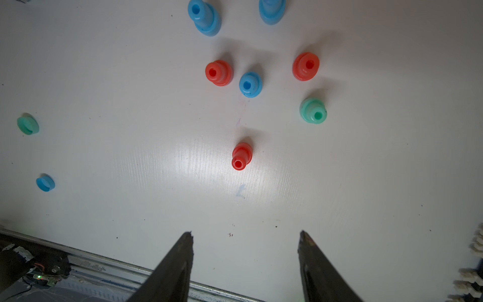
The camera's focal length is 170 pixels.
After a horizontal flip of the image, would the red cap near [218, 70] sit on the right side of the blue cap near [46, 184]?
No

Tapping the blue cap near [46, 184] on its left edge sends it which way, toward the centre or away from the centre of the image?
Toward the centre

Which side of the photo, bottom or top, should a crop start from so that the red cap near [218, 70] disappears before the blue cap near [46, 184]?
Top

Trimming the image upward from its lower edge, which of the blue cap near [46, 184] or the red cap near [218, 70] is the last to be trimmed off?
The red cap

